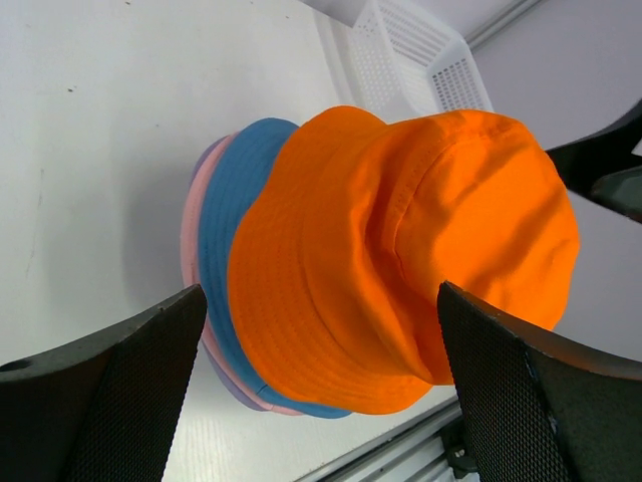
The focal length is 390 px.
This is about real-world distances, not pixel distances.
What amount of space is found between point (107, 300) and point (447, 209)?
29.4cm

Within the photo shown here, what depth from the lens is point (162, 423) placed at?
0.357ft

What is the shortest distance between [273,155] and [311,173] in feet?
0.18

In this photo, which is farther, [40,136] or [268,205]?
[40,136]

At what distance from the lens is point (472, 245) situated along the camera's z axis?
0.21 m

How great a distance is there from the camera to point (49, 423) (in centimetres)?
6.5

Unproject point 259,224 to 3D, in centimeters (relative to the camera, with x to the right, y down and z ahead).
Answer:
(-4.2, -1.3, 25.1)

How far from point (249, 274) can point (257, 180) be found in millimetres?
73

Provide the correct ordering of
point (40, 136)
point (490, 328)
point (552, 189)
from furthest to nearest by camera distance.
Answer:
point (40, 136) → point (552, 189) → point (490, 328)

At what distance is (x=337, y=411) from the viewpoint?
30.8cm

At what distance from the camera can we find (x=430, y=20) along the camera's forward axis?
785 millimetres

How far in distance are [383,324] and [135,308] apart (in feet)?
0.81

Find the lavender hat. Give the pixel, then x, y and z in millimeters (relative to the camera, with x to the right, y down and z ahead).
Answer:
(237, 389), at (-61, 101, 273)

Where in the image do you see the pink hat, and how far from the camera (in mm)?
[192, 231], 274 mm

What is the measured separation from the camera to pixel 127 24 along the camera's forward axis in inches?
17.32

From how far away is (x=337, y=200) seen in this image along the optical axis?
0.724ft

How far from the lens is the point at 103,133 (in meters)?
0.38

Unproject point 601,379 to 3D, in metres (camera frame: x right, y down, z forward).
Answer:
(0.044, 0.021, 0.061)
